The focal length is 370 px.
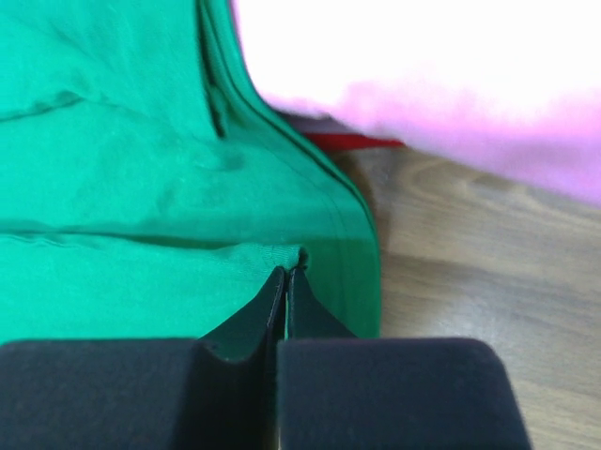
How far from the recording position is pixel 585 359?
0.538 feet

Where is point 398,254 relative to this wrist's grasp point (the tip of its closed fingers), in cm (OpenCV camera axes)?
(5.3, -0.6, 3.4)

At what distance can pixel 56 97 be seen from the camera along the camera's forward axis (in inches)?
8.98

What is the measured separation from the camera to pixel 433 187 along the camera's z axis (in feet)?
0.57

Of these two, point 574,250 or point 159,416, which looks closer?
point 159,416

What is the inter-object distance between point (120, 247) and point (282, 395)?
0.23m

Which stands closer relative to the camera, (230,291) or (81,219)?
(230,291)

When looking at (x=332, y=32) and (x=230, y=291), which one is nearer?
(x=332, y=32)

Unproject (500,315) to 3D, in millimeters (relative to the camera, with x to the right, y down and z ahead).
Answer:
(93, 42, 172)

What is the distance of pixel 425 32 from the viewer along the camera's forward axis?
0.07 metres

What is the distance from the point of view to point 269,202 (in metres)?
0.20

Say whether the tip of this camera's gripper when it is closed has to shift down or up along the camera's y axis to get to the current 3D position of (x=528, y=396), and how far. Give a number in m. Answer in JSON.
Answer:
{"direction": "down", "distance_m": 0.061}

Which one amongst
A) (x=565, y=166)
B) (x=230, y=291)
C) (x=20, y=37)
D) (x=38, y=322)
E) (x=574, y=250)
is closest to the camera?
(x=565, y=166)

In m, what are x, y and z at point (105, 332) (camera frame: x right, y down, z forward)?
(-0.132, 0.071, 0.244)

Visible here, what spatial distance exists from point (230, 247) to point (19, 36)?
19.4 cm

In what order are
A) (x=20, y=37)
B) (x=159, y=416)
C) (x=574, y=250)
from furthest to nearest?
(x=20, y=37)
(x=574, y=250)
(x=159, y=416)

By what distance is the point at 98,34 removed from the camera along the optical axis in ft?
0.41

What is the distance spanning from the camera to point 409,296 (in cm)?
18.5

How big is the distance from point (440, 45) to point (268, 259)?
4.84 inches

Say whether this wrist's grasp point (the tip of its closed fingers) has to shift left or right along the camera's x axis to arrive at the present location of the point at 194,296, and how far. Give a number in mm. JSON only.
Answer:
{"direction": "left", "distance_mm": 57}

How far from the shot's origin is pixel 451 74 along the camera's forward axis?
0.07 meters

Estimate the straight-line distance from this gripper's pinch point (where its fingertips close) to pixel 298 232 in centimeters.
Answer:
5.0

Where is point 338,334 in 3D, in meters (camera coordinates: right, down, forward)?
(0.008, 0.024, 0.082)

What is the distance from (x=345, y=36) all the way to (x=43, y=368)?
0.259 feet

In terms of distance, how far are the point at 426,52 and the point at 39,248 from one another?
10.86 inches

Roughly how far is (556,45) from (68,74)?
0.824 ft

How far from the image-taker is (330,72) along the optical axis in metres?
0.08
